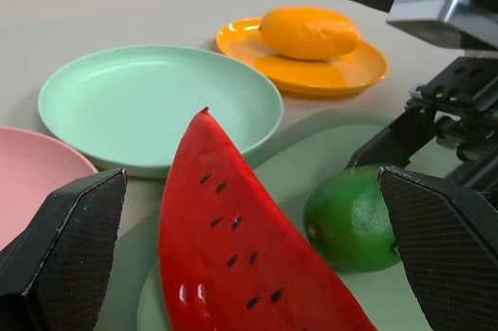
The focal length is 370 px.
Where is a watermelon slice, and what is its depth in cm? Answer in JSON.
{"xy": [256, 304], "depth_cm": 11.7}
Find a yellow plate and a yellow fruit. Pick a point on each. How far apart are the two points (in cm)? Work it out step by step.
Yellow plate: at (346, 75), depth ≈ 40.7 cm
Yellow fruit: at (305, 33), depth ≈ 40.7 cm
Difference in the image plane ≈ 6.5 cm
Depth difference = 40.7 − 40.7 = 0.0 cm
Total distance = √(difference in the image plane² + depth difference²) = √(6.5² + 0.0²) = 6.5 cm
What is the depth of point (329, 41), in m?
0.410
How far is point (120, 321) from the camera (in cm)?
16.5
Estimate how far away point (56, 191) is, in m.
0.078
